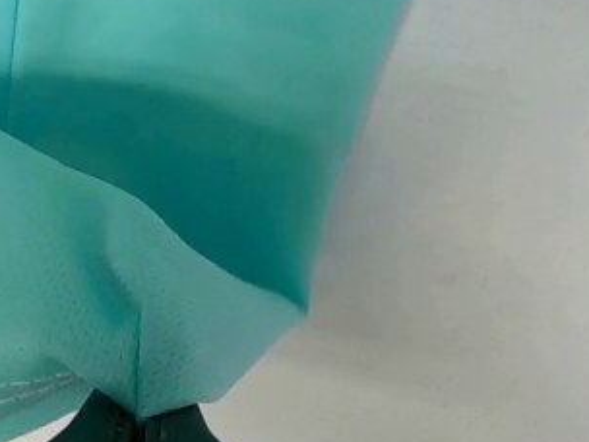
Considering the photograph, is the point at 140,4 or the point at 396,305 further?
the point at 396,305

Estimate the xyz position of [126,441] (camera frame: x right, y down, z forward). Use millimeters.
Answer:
(-22, 29, 97)

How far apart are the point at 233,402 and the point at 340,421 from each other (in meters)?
0.041

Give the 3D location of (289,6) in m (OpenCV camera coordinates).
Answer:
(-0.002, -0.058, 0.214)

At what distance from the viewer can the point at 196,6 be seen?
0.702 feet

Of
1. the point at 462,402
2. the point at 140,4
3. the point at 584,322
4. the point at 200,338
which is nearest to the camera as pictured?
the point at 200,338

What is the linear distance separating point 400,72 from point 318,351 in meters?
0.103

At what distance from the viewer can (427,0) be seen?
0.213 m

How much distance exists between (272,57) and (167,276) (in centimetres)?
11.2

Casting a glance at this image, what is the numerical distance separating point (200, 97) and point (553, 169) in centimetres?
10.4

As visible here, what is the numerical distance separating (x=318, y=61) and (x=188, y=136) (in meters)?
0.044

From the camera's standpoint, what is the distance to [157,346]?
0.386 ft

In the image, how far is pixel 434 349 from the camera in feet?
0.875

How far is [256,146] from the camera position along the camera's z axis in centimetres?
23.2

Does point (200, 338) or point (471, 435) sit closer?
point (200, 338)

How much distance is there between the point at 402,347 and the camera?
268 mm

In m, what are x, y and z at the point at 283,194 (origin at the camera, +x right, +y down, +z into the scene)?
(-0.004, -0.008, 0.239)

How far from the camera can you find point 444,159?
0.234 m

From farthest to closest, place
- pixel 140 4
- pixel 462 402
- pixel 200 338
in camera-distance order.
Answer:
pixel 462 402 → pixel 140 4 → pixel 200 338

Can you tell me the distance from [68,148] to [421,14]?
0.109m

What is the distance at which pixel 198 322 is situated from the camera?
12.3 cm

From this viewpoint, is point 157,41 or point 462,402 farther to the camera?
point 462,402

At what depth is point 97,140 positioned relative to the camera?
0.757 feet
